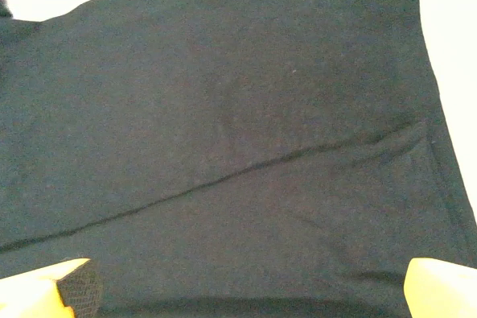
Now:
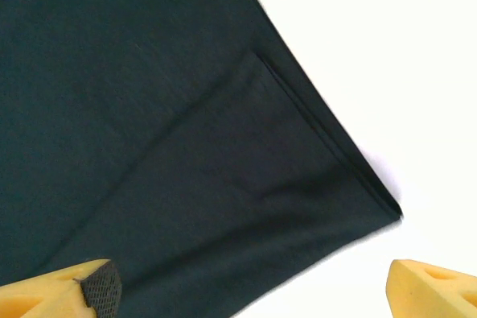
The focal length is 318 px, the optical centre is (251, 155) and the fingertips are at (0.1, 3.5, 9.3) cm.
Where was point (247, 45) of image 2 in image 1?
[410, 115]
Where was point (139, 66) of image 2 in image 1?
[284, 87]
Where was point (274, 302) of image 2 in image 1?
out of view
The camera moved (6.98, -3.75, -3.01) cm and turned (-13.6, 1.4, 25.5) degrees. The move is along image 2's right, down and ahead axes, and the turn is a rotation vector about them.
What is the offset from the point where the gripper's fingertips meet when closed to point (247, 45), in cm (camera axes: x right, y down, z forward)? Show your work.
In image 1: (410, 115)
Lens distortion: small
With the camera's turn undone = (410, 115) rotated by (13.6, -1.4, -25.5) degrees = (362, -32)
Shift in x = 362 − 247 = 115 px
Pixels from centre = 362 − 251 = 111 px
Depth = (focal length × move right − pixels from centre × move ahead) / shift = (318 × 6.98 − 111 × (-3.01)) / 115 = (2219.64 − (-334.11)) / 115 = 2553.75 / 115 = 22.2 cm
Right of the camera = (x − centre x) × depth / focal length = (247 − 251) × 22.2 / 318 = -0.3 cm
Down from the camera = (y − centre y) × depth / focal length = (45 − 155) × 22.2 / 318 = -7.7 cm
From the fingertips = (right, down, depth) − fingertips = (-0.3, -7.7, 22.2) − (0.1, 3.5, 9.3) = (-0.4, -11.2, 12.9) cm
Between the fingers? no
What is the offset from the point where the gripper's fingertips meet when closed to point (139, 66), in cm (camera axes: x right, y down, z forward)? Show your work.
In image 1: (284, 87)
Lens distortion: small
With the camera's turn undone = (284, 87) rotated by (13.6, -1.4, -25.5) degrees = (226, -2)
Shift in x = 226 − 139 = 87 px
Pixels from centre = 226 − 251 = -25 px
Depth = (focal length × move right − pixels from centre × move ahead) / shift = (318 × 6.98 − (-25) × (-3.01)) / 87 = (2219.64 − 75.25) / 87 = 2144.39 / 87 = 24.6 cm
Right of the camera = (x − centre x) × depth / focal length = (139 − 251) × 24.6 / 318 = -8.7 cm
Down from the camera = (y − centre y) × depth / focal length = (66 − 155) × 24.6 / 318 = -6.9 cm
From the fingertips = (right, down, depth) − fingertips = (-8.7, -6.9, 24.6) − (0.1, 3.5, 9.3) = (-8.8, -10.4, 15.3) cm
Between the fingers? no
